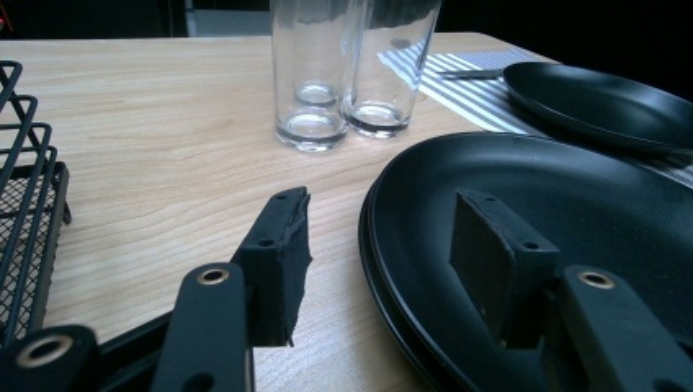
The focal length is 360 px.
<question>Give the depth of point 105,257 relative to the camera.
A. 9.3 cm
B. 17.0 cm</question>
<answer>B</answer>
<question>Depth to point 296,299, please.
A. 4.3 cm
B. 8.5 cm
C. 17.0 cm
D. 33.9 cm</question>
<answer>B</answer>
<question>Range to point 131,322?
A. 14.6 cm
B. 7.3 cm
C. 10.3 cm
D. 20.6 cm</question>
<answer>A</answer>
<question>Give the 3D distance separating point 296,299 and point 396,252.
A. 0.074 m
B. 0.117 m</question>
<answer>A</answer>
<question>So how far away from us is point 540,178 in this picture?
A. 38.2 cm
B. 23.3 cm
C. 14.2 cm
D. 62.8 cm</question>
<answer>B</answer>
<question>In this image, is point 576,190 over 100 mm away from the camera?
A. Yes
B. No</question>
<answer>A</answer>
